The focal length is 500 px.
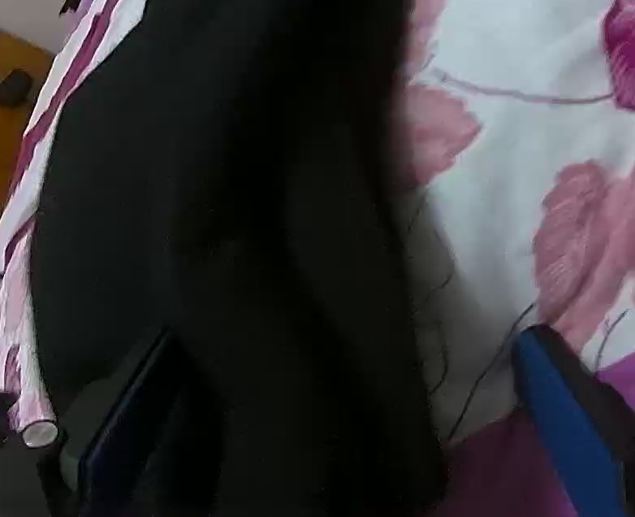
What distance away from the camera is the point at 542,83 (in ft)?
0.31

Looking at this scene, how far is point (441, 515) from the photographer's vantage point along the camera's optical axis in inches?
3.85

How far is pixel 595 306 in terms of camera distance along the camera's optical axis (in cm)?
7.9

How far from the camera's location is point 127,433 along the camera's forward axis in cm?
8.6

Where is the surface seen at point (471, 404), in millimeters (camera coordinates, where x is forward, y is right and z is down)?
(98, 32, 31)

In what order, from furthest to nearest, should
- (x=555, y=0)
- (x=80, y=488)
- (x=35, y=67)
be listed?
(x=35, y=67) → (x=555, y=0) → (x=80, y=488)

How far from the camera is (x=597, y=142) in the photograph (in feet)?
0.27

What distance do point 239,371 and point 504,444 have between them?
57 millimetres

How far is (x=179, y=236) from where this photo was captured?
0.11 metres

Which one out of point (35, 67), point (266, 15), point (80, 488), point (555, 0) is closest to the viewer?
point (80, 488)

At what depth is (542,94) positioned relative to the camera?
3.70 inches

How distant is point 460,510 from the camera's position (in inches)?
3.73

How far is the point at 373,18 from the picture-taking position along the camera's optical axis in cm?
13.2

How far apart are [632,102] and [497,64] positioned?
0.04 meters

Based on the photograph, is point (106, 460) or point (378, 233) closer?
point (106, 460)

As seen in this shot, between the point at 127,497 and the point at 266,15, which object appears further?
the point at 266,15

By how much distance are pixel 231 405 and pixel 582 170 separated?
0.09 m

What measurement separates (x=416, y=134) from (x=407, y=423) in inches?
2.75

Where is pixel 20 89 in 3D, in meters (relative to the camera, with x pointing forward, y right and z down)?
(2.136, -1.554, -0.818)

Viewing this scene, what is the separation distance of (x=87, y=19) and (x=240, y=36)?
3.014ft

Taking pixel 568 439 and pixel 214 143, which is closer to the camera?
pixel 568 439

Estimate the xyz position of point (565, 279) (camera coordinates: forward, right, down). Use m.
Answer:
(0.085, 0.046, 0.005)

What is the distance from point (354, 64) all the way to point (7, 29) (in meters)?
2.96
